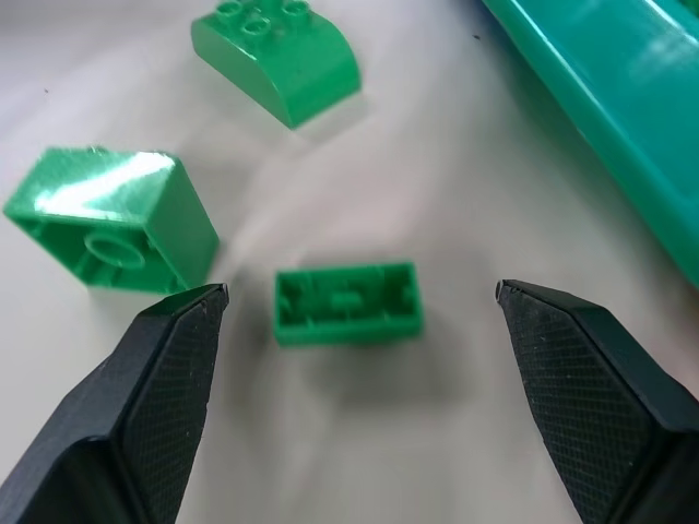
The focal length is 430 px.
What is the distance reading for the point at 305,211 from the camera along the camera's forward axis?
0.411 feet

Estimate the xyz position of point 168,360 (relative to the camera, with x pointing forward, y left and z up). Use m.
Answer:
(0.068, 0.028, -0.016)

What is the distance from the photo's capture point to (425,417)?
9.6cm

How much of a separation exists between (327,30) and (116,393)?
0.118m

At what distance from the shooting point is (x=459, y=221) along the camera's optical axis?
0.121m

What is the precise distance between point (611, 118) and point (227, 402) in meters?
0.110

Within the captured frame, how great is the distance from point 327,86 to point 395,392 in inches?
3.70

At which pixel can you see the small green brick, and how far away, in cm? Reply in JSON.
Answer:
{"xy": [347, 302], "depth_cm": 10.1}

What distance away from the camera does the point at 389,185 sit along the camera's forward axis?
0.128 m

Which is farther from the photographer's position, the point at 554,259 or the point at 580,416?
the point at 554,259

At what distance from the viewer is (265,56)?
0.125 meters

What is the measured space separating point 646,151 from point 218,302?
3.92 inches

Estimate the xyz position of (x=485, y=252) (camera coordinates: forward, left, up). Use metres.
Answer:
(0.115, -0.038, 0.002)

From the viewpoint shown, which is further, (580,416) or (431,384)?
(431,384)

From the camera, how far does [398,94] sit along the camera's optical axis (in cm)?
14.8

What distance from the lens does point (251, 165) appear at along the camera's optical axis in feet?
0.445

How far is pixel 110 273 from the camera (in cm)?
11.1

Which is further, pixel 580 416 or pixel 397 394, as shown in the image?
pixel 397 394
